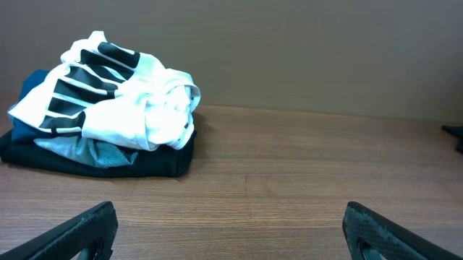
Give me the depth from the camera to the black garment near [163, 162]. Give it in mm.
351 millimeters
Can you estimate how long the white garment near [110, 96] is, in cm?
23.4 centimeters
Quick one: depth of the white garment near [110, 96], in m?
0.342 meters
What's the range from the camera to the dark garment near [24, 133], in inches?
13.1 inches
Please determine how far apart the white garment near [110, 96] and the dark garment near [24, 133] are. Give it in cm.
13.1 centimeters
